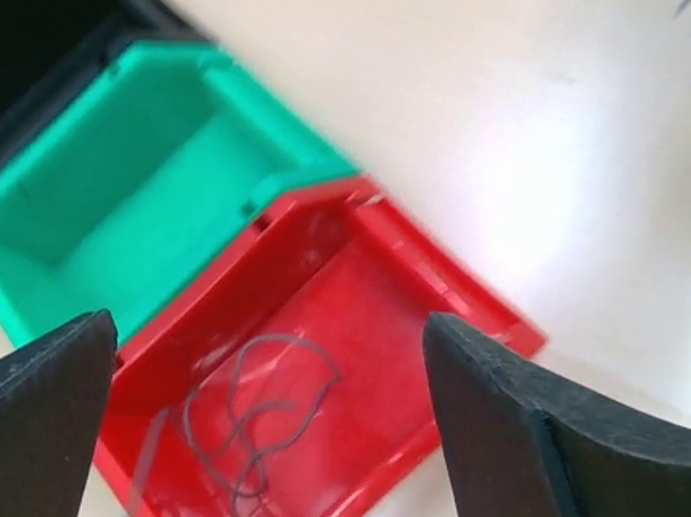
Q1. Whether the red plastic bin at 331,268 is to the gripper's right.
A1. Yes

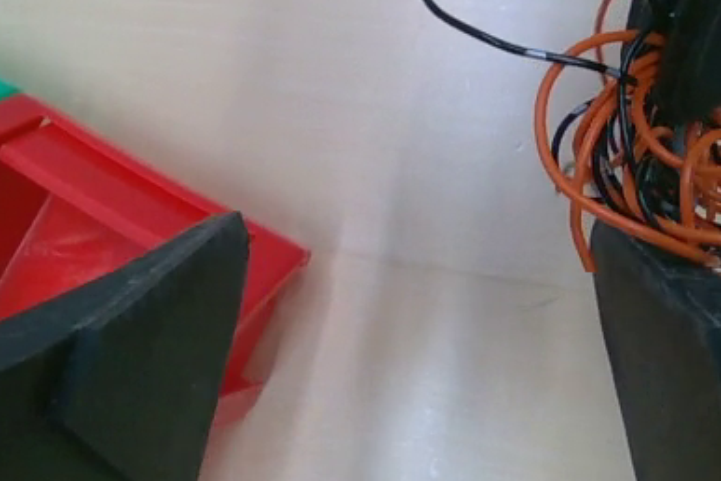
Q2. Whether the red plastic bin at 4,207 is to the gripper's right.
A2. No

